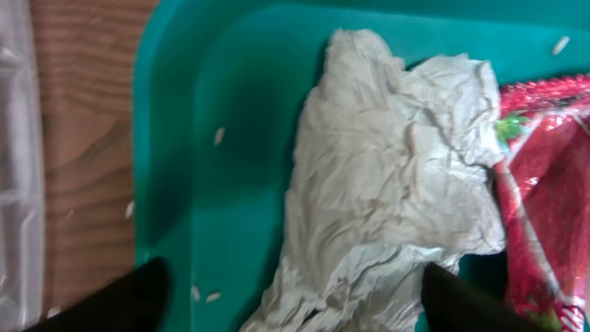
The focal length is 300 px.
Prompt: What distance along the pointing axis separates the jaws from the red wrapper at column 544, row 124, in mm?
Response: The red wrapper at column 544, row 124 is 19 mm ahead.

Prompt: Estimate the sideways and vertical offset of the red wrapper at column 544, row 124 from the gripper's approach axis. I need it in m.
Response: It's 0.079 m right and 0.043 m up in the gripper's frame.

